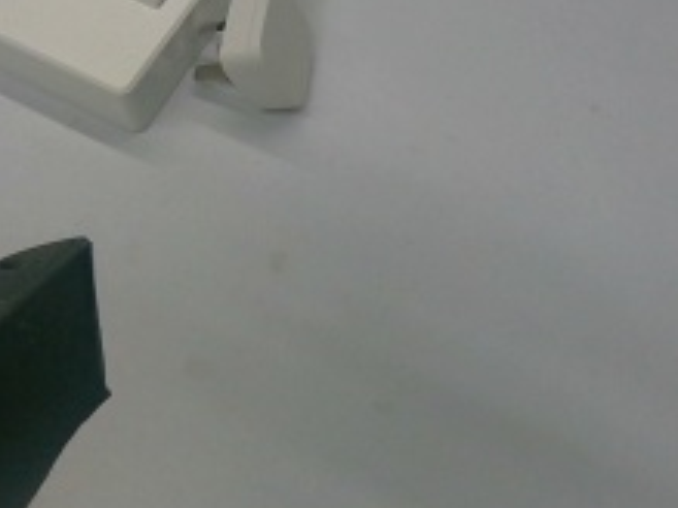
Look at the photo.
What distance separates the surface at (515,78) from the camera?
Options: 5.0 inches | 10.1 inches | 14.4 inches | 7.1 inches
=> 10.1 inches
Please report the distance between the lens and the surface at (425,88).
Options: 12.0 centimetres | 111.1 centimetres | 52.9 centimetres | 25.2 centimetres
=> 25.2 centimetres
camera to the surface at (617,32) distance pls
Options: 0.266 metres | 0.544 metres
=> 0.266 metres
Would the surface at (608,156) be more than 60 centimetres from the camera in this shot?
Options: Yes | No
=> No
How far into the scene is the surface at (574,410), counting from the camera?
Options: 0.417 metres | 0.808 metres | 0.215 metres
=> 0.215 metres
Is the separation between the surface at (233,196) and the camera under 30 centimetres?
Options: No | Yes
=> Yes
